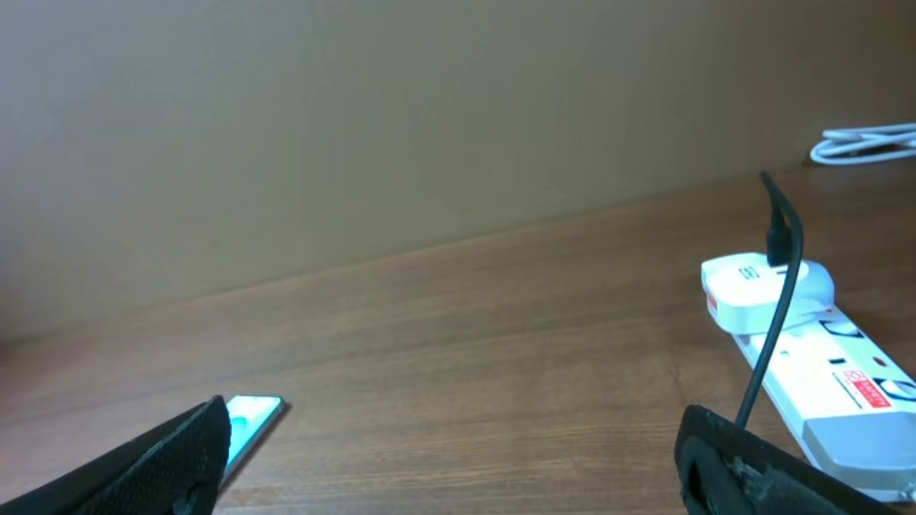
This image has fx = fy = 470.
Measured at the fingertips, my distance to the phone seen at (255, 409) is 38.5 cm.
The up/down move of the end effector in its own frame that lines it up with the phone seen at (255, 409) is 22.9 cm down.
